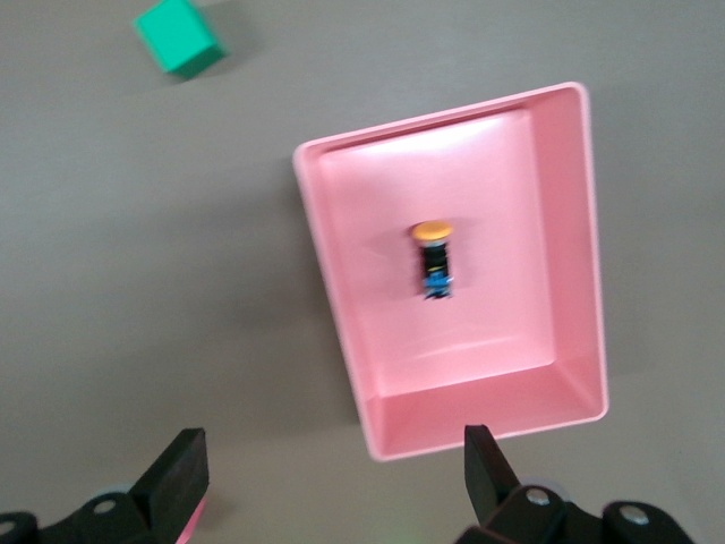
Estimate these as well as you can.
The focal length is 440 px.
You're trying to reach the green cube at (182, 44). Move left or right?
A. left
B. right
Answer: A. left
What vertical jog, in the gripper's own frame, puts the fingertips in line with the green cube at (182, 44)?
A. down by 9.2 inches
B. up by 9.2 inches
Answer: B. up by 9.2 inches
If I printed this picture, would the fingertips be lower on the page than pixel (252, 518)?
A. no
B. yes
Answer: A. no
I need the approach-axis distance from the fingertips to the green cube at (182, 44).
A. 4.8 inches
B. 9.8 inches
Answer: B. 9.8 inches
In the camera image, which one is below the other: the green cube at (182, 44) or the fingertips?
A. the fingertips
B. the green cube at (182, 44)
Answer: A. the fingertips
